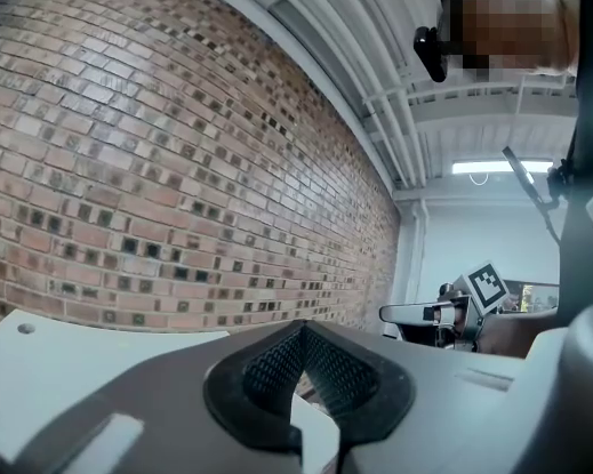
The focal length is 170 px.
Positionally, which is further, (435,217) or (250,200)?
(435,217)

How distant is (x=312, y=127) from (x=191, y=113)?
757 mm

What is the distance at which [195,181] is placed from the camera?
22.31 inches

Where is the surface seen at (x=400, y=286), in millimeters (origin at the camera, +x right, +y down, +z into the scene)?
(1887, 889, 2776)

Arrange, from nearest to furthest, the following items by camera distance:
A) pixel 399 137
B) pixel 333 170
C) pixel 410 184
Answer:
pixel 333 170
pixel 399 137
pixel 410 184

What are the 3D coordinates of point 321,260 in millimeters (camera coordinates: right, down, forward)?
(170, 163, 1152)

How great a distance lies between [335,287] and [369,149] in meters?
1.543

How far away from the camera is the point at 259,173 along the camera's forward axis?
0.766m

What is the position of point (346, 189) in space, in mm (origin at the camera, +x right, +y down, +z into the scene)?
(415, -400, 1370)

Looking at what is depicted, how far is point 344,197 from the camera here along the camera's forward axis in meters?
1.351

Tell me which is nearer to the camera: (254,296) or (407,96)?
(254,296)

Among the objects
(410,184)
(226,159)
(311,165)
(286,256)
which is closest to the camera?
(226,159)

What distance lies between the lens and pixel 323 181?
1.135 metres

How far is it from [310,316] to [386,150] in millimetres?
2493

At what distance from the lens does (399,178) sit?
267.3cm

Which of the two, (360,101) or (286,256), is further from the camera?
(360,101)

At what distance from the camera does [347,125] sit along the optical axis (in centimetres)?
138.2

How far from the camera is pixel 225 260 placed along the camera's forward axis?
670mm

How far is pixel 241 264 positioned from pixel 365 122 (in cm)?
223.0

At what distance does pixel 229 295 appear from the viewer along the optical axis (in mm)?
682

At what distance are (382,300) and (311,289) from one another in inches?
75.02

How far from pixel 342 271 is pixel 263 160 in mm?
1029

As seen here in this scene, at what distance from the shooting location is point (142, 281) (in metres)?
0.445
